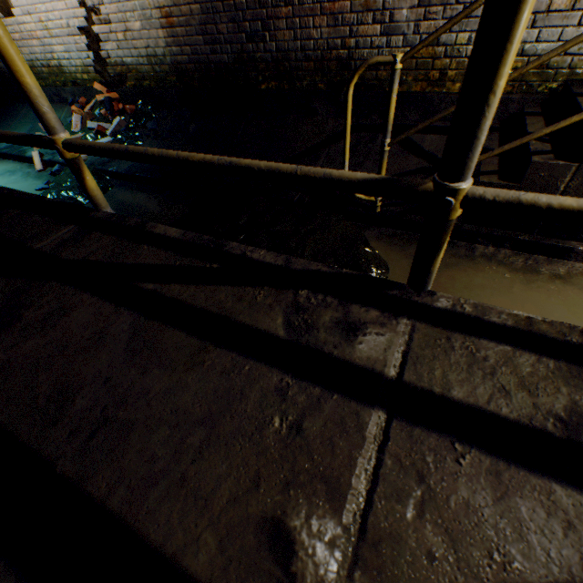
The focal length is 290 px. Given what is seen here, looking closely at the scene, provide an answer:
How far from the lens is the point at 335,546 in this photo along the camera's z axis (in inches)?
16.7

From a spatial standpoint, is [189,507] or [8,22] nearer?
[189,507]

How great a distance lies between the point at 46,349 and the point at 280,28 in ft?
12.9

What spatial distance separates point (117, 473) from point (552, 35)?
3.95 meters

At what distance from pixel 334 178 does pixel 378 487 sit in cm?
60

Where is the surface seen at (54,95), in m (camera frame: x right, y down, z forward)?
(-4.31, -3.56, 5.29)

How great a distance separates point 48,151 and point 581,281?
21.8ft

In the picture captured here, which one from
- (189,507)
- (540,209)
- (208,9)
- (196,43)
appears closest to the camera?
(189,507)

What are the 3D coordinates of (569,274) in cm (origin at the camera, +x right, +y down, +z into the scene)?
(197, -12, 206)

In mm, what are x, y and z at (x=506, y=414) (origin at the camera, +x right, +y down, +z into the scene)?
(391, 223, 531)

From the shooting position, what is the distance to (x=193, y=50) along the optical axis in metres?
3.77

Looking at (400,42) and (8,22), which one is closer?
(400,42)

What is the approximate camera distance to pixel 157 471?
1.68 feet

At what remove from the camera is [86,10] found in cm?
400

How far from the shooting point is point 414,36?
278 centimetres

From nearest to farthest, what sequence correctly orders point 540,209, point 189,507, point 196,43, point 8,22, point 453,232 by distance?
1. point 189,507
2. point 540,209
3. point 453,232
4. point 196,43
5. point 8,22

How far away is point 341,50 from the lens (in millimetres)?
3096

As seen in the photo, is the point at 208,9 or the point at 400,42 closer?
the point at 400,42

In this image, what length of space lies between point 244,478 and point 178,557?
13 centimetres

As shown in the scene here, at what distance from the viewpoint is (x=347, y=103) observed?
2.12 meters

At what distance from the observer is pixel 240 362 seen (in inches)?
25.7

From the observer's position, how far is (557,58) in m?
2.48

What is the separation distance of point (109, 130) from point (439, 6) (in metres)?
4.40
